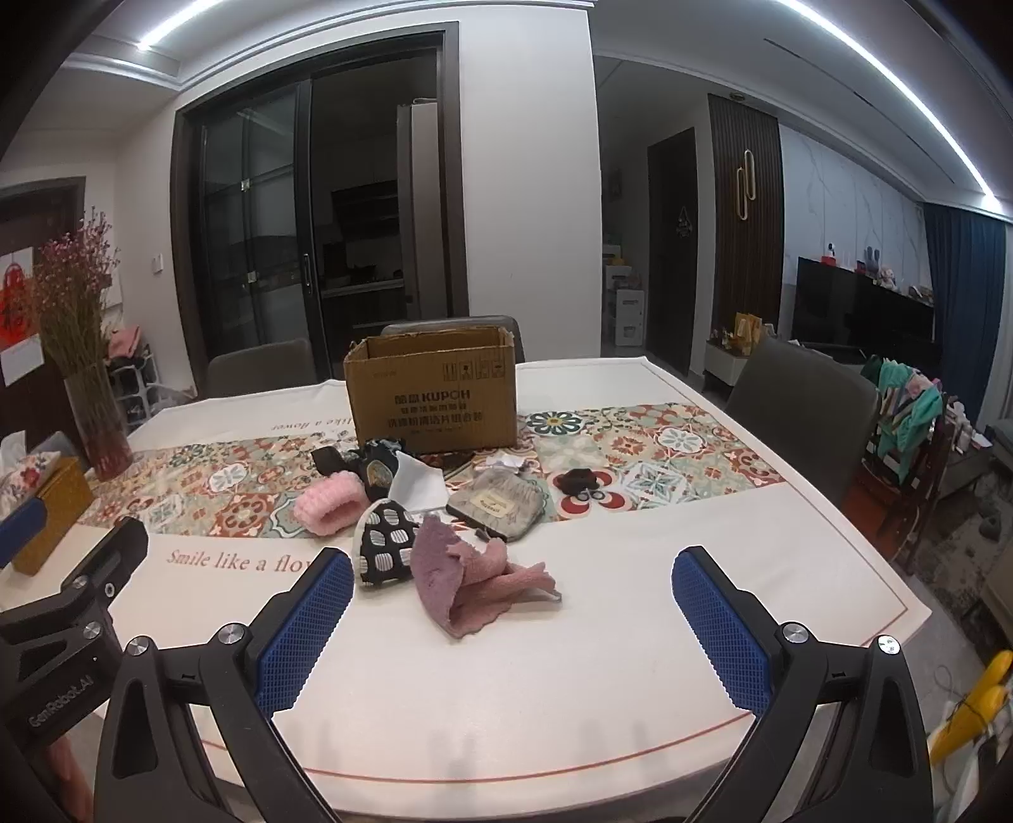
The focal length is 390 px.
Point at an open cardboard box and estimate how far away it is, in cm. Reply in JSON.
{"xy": [434, 396], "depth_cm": 51.6}
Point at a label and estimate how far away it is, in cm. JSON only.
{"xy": [496, 502], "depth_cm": 43.6}
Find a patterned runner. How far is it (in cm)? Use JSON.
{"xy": [666, 456], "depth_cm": 53.2}
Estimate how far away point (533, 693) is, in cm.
24.3
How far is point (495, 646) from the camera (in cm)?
28.3
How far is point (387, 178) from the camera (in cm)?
297.6
